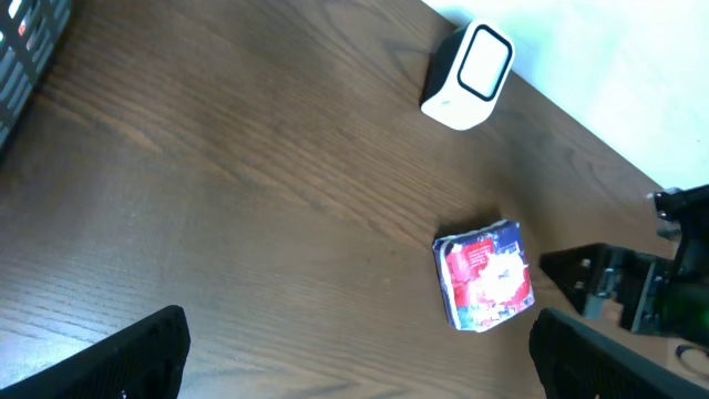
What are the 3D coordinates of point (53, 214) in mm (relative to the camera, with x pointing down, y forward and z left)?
(12, 306, 261)

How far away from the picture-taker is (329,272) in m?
0.43

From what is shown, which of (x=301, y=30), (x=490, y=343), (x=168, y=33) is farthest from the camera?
(x=490, y=343)

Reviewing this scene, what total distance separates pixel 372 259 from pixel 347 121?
0.585ft

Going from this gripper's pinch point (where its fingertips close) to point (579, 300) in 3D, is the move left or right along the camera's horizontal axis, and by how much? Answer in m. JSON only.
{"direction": "right", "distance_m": 0.201}

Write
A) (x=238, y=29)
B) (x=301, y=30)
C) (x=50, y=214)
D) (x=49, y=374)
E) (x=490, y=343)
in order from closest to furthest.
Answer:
1. (x=49, y=374)
2. (x=50, y=214)
3. (x=238, y=29)
4. (x=301, y=30)
5. (x=490, y=343)

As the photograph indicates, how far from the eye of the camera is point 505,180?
1.948ft

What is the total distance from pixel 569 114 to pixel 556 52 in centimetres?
18.3

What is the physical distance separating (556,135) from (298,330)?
585 mm

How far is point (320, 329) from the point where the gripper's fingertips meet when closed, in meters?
0.34

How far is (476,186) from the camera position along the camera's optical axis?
22.06 inches

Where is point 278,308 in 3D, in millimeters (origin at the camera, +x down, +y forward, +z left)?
(119, 394, 87)

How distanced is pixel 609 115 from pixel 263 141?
0.65m

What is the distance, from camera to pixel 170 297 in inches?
13.55

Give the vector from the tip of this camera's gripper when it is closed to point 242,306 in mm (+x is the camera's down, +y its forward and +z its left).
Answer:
(78, 280, 120)

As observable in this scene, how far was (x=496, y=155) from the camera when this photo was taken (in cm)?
58.8

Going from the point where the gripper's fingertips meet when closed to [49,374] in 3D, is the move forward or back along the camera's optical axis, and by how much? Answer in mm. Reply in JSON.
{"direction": "back", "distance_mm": 33}

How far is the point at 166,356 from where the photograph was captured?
0.296 ft

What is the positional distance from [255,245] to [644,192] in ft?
2.95

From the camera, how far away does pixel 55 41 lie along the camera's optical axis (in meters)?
0.31

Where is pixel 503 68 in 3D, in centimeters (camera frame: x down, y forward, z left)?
(-18.0, 49.0, -20.0)

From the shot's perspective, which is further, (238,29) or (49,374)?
(238,29)

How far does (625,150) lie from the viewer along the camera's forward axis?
76.8 centimetres

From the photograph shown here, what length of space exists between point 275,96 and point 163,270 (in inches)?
8.60

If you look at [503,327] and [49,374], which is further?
[503,327]

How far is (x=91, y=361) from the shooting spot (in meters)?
0.07

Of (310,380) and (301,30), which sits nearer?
(310,380)
